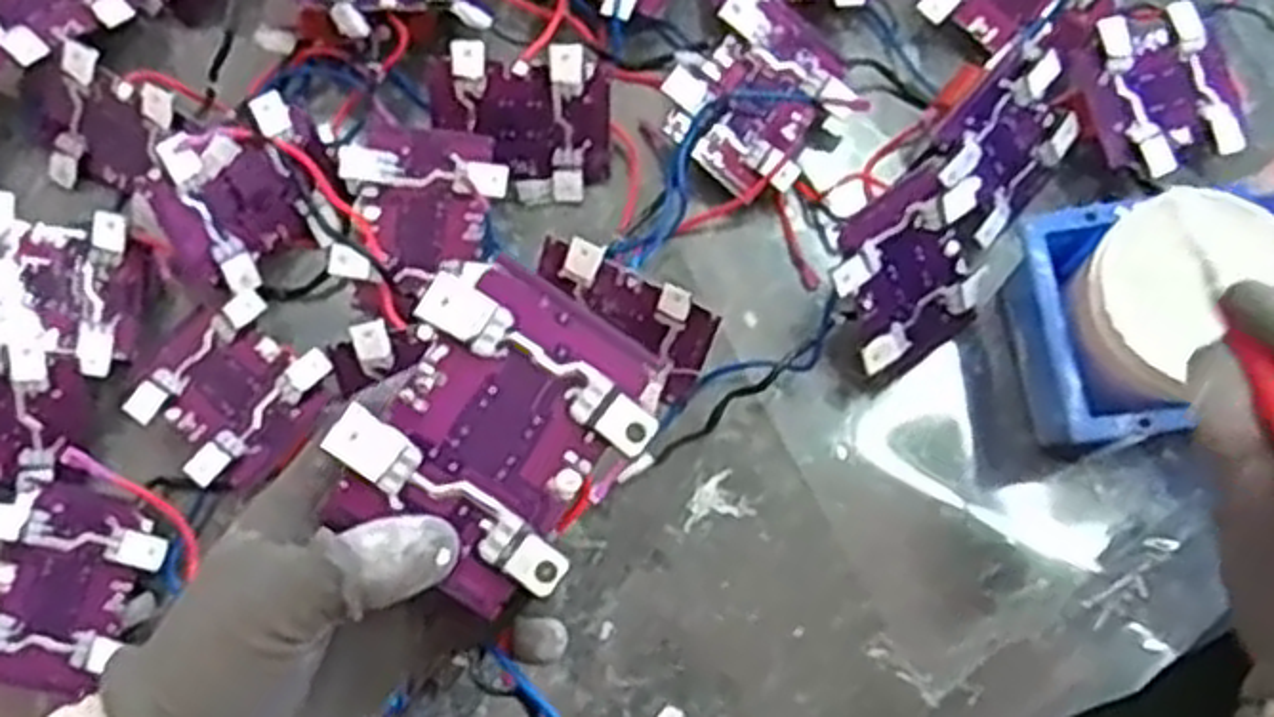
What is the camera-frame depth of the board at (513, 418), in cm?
37.3
